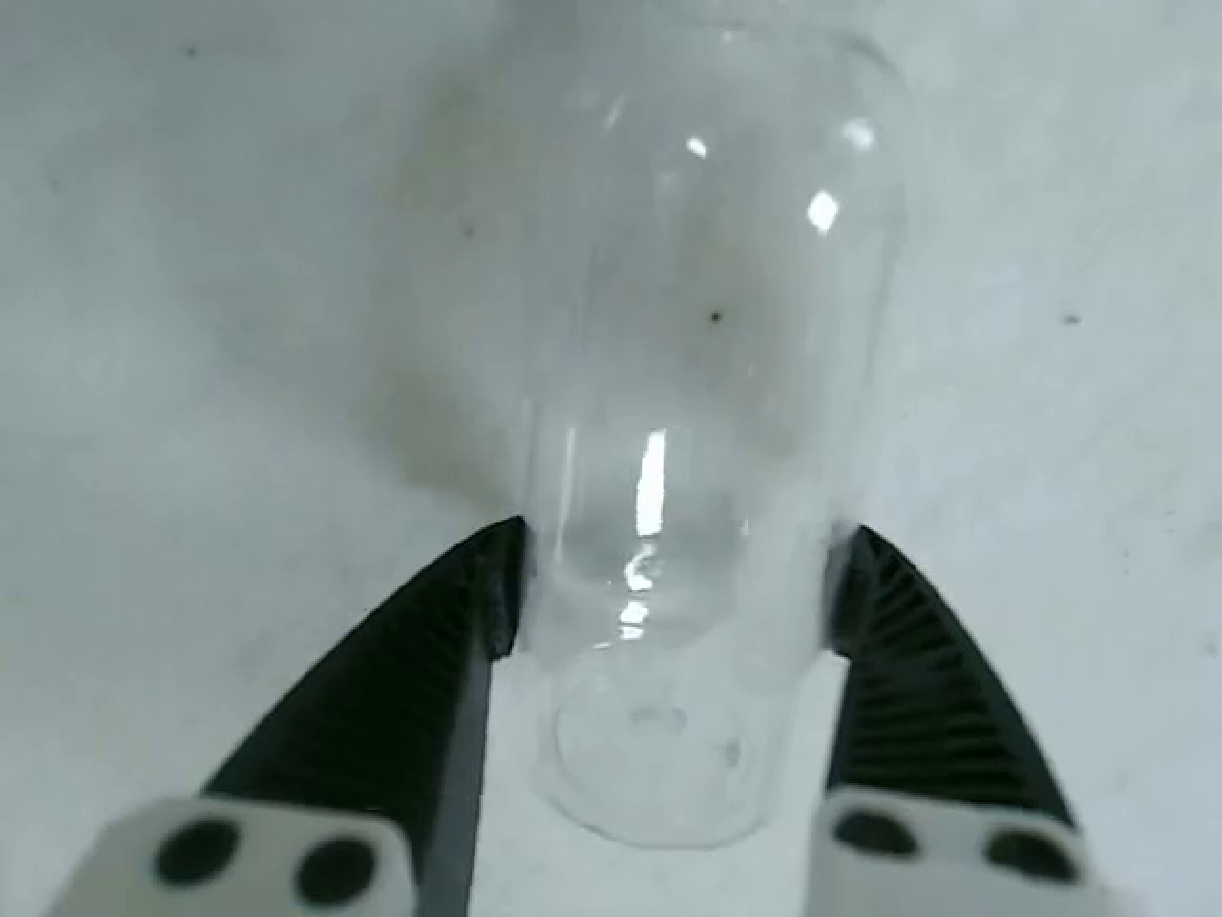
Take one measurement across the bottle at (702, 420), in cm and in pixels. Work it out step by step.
Actual span ~ 5.4 cm
Edge pixels: (535, 427), (853, 415)
Span in pixels = sqrt((853 - 535)**2 + (427 - 415)**2) = 318 px
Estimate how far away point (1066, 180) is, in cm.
13.7
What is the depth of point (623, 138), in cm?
12.6
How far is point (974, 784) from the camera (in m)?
0.09
